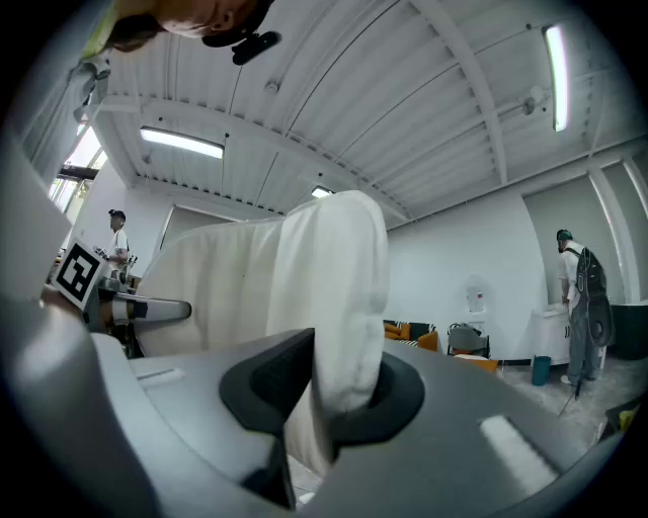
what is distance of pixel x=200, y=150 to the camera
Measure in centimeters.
130.0
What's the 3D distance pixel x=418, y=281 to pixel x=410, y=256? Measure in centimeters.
55.4
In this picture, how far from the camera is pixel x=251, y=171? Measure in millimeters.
2138
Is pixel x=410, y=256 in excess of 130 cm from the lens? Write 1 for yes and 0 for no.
1
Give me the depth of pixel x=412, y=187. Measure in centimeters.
229.0
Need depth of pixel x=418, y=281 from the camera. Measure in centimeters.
270.2
